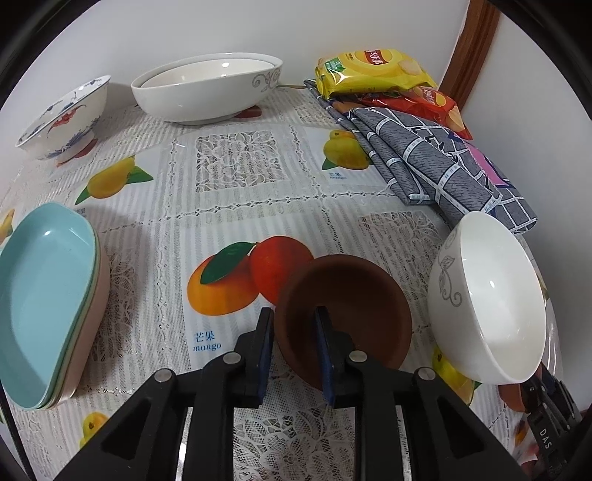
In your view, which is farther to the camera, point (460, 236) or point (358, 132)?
point (358, 132)

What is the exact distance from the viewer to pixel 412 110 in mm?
270

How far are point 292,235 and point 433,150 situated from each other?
0.148m

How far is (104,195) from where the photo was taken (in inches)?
5.95

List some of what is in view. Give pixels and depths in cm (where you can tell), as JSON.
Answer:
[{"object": "large white oval bowl", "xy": [207, 88], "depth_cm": 16.1}, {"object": "white floral bowl", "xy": [492, 303]}, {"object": "folded grey checked cloth", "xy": [425, 162], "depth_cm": 15.9}, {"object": "dark brown bowl", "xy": [352, 307], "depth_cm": 12.1}, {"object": "blue-and-red patterned bowl", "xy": [62, 118]}]

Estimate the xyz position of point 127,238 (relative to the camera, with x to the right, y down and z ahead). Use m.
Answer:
(-0.124, -0.014, 0.138)

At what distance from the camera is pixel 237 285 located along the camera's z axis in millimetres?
135

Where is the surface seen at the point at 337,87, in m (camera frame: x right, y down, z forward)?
(0.065, -0.244, 0.255)

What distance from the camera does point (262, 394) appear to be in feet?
0.218

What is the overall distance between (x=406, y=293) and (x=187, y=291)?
5.81 inches

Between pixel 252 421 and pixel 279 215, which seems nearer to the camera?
pixel 252 421

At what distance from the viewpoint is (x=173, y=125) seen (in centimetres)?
22.1

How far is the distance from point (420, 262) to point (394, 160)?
99 millimetres

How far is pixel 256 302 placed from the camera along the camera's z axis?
0.432 ft

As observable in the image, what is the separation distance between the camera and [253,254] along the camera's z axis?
0.483ft

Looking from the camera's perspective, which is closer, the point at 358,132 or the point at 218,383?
the point at 218,383

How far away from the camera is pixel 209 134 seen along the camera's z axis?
206mm

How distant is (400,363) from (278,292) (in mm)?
81
